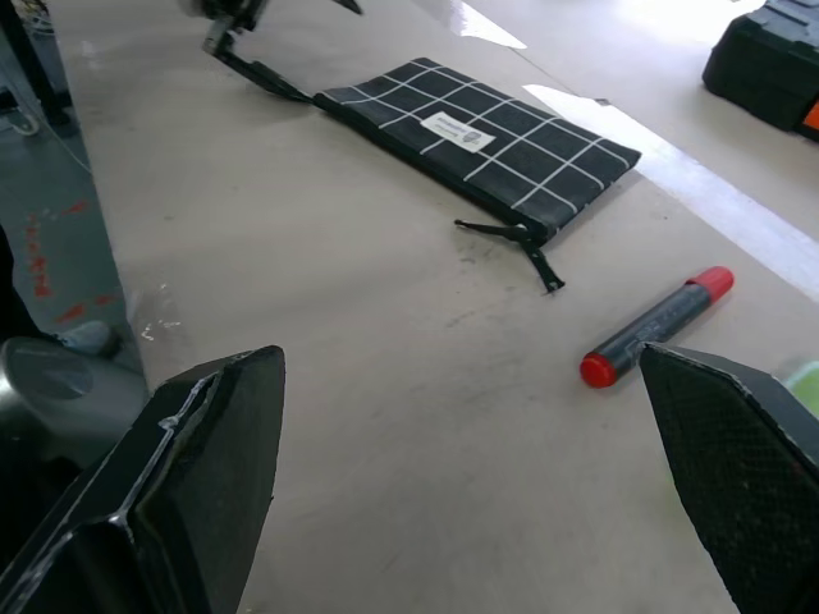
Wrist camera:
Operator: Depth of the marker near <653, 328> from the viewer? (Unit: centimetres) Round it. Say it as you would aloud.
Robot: twenty-four centimetres
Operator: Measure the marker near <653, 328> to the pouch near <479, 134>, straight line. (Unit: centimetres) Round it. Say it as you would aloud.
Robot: eighteen centimetres
